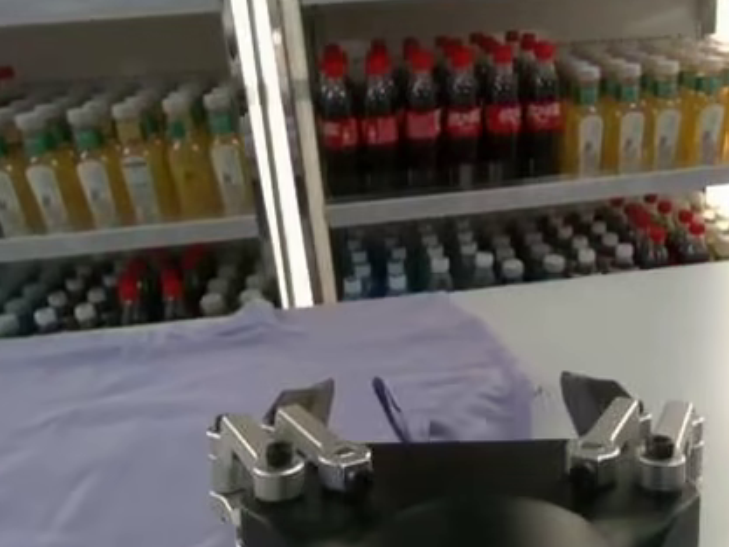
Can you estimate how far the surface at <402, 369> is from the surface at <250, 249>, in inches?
Somewhere around 35.6 inches.
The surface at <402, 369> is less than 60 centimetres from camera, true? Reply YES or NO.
YES
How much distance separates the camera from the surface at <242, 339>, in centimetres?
Approximately 45.2 centimetres.
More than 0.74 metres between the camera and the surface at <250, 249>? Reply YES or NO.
YES
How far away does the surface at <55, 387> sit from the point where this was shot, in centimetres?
That's 42.3 centimetres.
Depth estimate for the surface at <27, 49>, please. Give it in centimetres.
123.0 centimetres or so.
